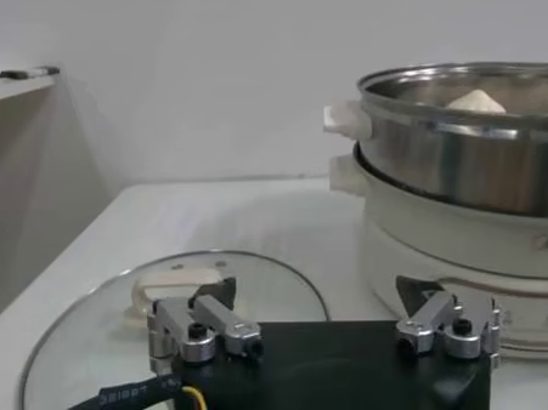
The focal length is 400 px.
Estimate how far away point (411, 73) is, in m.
0.487
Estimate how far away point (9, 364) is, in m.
0.372
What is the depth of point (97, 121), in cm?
71.0
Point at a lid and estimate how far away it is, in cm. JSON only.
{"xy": [89, 356], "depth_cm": 37.3}
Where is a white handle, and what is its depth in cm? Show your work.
Pixel: (345, 119)
Endpoints: (323, 120), (369, 120)
Apparent size = 369 - 323 = 46 px
True size ~ 4.5 cm
Distance from the camera = focal length * true size / apparent size = 400 * 4.5 / 46 = 39.1 cm
